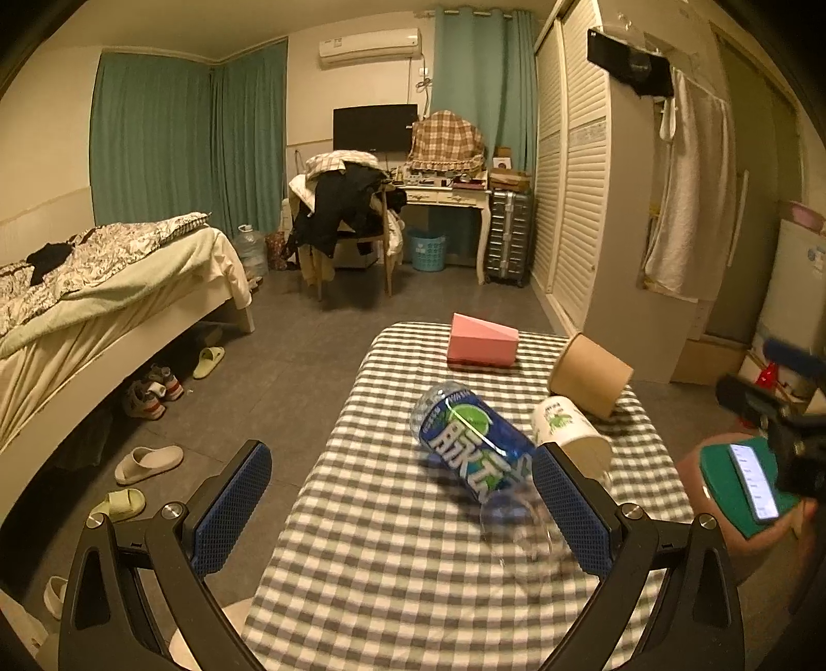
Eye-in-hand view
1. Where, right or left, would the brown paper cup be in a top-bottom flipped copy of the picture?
Right
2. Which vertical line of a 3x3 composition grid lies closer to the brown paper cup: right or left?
Right
